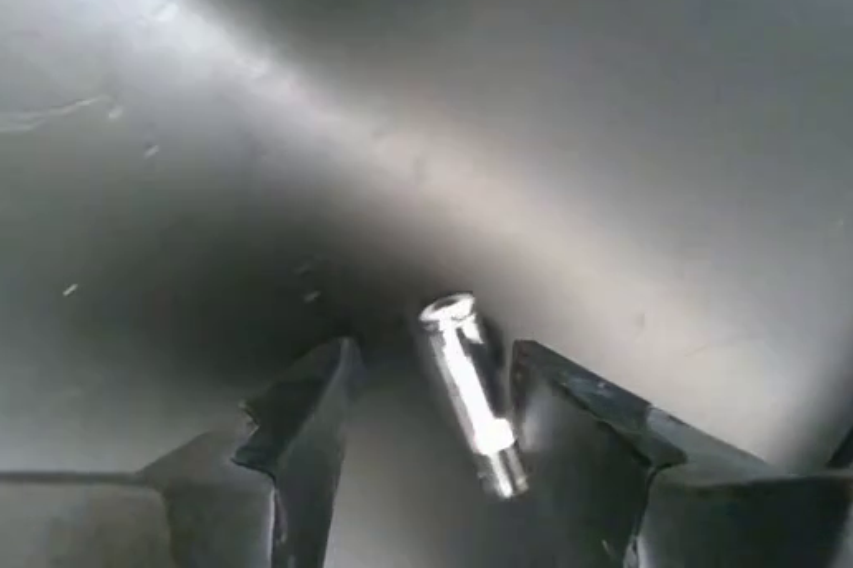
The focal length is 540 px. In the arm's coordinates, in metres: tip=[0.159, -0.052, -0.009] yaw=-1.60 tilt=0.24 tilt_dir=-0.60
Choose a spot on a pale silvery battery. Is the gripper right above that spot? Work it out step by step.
Pale silvery battery: at (467, 392)
Going straight down, the gripper lands at: (421, 364)
Offset right in the image ≈ 0.009 m
Offset up in the image ≈ -0.005 m
Image right, in the arm's axes = (cos(yaw), sin(yaw)) = (cos(-1.60), sin(-1.60)) = (-0.029, -1.000)
Image up, in the arm's axes = (-sin(yaw), cos(yaw)) = (1.000, -0.029)
Move = offset right × image right + offset up × image up = 0.009 × (-0.029, -1.000) + (-0.005) × (1.000, -0.029) = (-0.005, -0.009) m
New position = tip + move = (0.159, -0.052) + (-0.005, -0.009) = (0.154, -0.061) m
Distance to move = √((-0.005)² + (-0.009)²) = 0.010 m
Lined up (within 0.02 m)? 0.010 < 0.02, so yes
